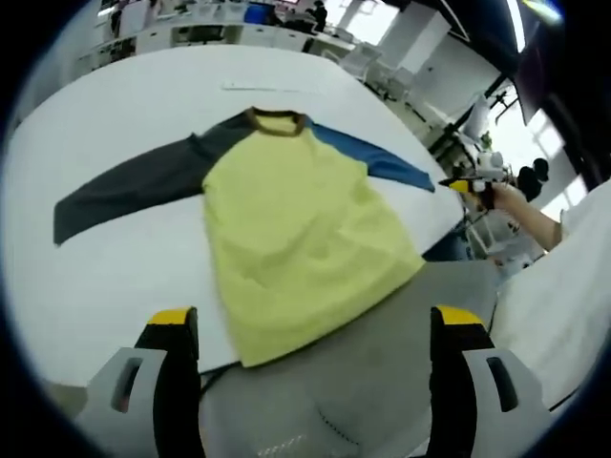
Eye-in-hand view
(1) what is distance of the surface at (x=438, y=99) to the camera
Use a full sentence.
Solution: The estimated depth of the surface at (x=438, y=99) from the camera is 324.6 cm.
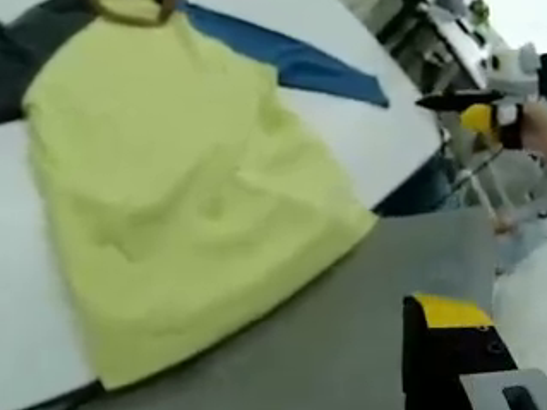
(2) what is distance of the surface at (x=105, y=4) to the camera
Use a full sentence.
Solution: The estimated depth of the surface at (x=105, y=4) from the camera is 36.5 cm.
